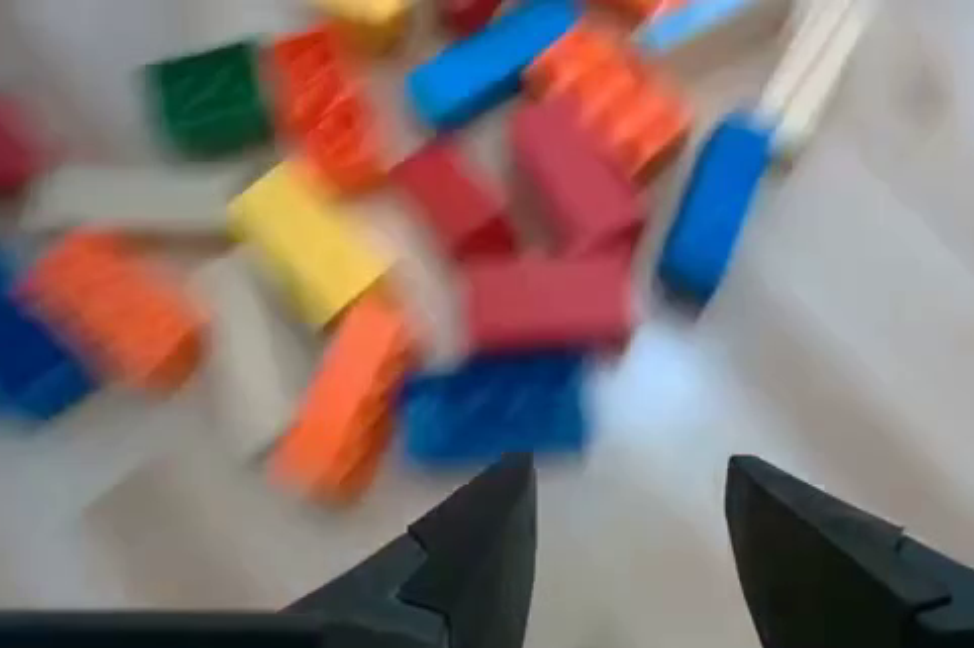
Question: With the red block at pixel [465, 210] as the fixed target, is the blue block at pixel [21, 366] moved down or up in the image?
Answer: up

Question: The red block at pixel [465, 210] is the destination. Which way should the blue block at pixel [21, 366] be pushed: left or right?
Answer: right

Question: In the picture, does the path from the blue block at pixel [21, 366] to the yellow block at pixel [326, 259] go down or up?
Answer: up

